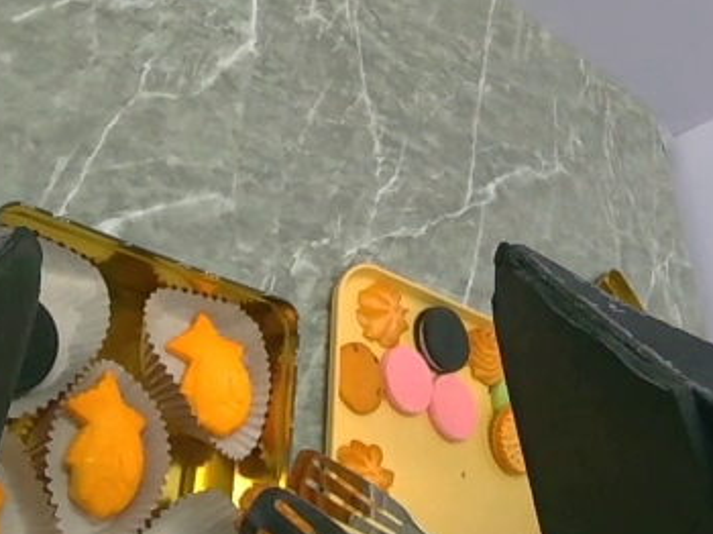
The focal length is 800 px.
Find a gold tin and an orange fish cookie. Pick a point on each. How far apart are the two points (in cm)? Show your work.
Gold tin: pixel (131, 270), depth ≈ 40.5 cm
Orange fish cookie: pixel (104, 453), depth ≈ 35.8 cm
Difference in the image plane ≈ 7.7 cm
Depth difference = 40.5 − 35.8 = 4.7 cm
Straight-line distance = √(difference in the image plane² + depth difference²) = √(7.7² + 4.7²) = 9.0 cm
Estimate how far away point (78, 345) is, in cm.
37.1
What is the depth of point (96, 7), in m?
0.490
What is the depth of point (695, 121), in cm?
104.3
